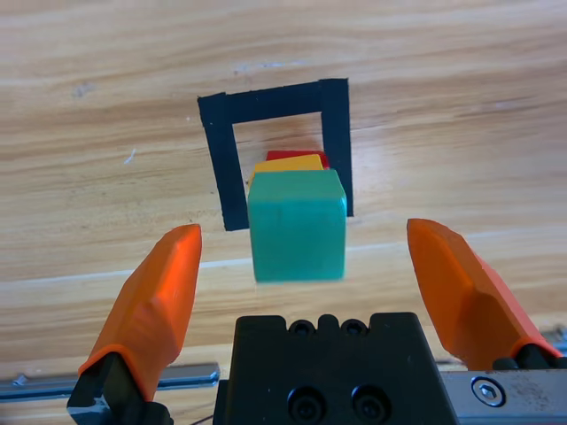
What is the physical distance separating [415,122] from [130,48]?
0.196 metres

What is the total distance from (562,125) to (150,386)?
29.6 centimetres

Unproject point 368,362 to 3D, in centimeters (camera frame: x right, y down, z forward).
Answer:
(1.7, 2.9, 6.7)

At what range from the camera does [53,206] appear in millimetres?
270

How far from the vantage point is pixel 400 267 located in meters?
0.292

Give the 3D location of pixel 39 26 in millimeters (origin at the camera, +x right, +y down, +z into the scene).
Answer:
(-154, -120, 218)

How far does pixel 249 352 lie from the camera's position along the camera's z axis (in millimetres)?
70

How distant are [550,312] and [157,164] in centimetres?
36.0

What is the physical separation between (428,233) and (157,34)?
0.204m

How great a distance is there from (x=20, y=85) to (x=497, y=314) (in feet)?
0.971

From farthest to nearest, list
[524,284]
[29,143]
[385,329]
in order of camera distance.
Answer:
[524,284] > [29,143] > [385,329]

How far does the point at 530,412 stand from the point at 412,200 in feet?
0.704

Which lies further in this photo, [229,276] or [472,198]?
[229,276]

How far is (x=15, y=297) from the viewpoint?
12.11 inches

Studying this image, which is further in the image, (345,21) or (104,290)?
(104,290)

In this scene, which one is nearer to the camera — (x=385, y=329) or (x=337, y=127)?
(x=385, y=329)

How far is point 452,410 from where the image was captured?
59 mm

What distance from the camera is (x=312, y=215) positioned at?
5.51 inches

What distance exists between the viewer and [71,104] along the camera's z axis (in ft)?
0.781

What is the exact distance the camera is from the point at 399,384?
0.063m

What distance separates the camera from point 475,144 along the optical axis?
24.8 cm

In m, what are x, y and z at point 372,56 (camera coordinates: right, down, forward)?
(0.058, -0.103, 0.224)

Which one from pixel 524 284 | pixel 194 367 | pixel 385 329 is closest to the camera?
pixel 385 329
